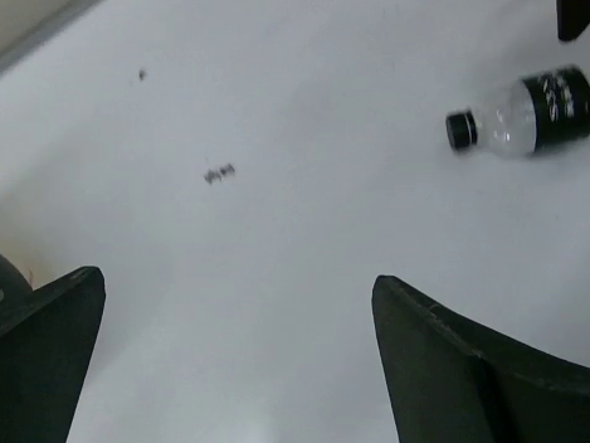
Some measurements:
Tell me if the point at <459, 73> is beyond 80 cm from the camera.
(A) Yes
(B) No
B
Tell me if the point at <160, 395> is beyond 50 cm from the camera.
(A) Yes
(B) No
B
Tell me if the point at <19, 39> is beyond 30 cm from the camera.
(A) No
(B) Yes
B
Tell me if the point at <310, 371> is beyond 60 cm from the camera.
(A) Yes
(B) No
B
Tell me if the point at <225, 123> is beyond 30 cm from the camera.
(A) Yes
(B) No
A
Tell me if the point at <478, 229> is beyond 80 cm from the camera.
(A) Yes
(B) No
B
